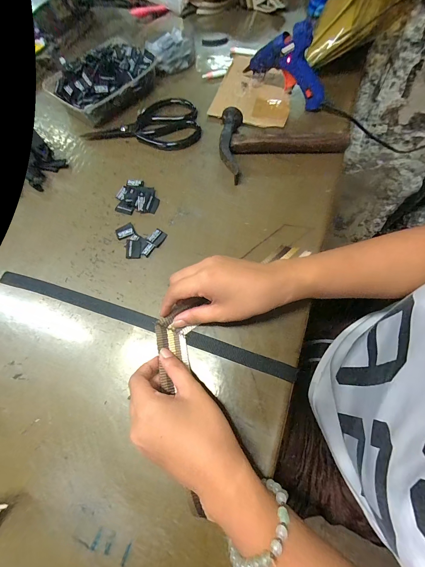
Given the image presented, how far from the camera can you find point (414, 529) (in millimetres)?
155

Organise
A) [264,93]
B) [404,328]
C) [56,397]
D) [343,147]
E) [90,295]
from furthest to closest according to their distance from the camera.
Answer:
1. [264,93]
2. [343,147]
3. [90,295]
4. [56,397]
5. [404,328]

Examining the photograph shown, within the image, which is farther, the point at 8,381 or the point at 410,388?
the point at 8,381

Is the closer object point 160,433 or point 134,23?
point 160,433

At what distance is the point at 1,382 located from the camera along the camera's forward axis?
0.931 ft

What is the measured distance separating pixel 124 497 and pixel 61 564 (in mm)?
67

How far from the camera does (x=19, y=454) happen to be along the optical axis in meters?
0.255

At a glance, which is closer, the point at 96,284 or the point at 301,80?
the point at 96,284

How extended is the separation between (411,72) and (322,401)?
0.502 meters

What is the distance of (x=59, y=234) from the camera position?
356mm

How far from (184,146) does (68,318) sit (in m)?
0.301

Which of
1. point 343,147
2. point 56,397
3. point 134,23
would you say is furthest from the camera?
point 134,23

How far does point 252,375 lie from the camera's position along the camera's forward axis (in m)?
0.275

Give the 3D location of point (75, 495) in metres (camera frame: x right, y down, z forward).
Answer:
(-0.128, 0.197, 0.241)

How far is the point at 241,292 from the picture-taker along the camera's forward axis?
24.9 cm

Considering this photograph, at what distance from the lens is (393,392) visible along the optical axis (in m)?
0.211

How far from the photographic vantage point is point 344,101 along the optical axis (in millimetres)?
426

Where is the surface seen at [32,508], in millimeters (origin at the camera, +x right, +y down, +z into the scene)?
(-166, 207, 238)

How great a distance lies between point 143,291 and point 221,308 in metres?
0.109

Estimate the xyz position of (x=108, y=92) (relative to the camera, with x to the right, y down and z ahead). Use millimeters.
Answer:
(-169, -311, 421)

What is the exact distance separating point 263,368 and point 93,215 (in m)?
0.303

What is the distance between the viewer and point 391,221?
2.266 feet

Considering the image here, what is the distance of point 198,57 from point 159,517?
69.2 cm
